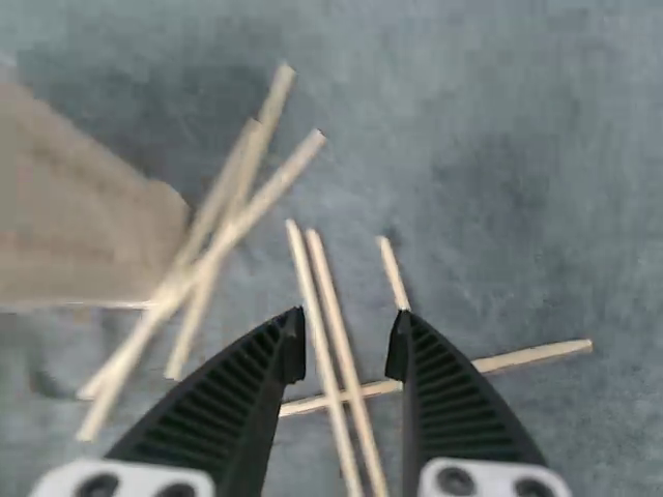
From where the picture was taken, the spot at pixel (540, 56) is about 290 millimetres away.
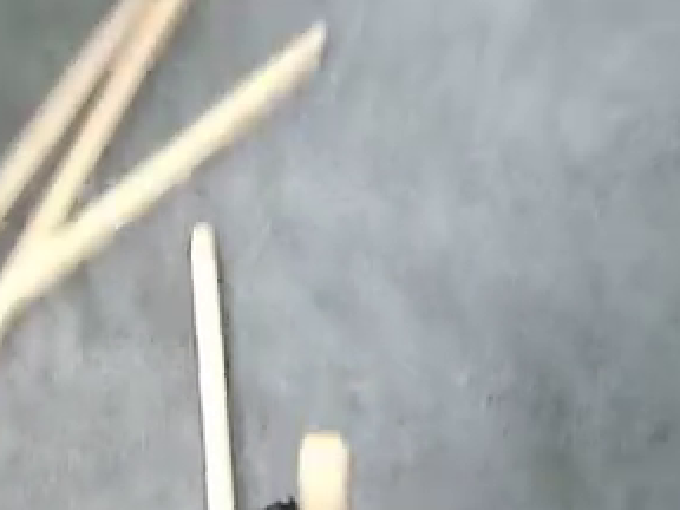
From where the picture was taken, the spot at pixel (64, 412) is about 247 millimetres away.
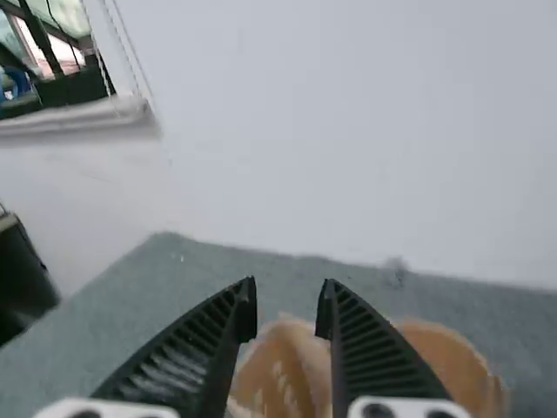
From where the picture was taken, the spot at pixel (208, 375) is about 84 millimetres away.
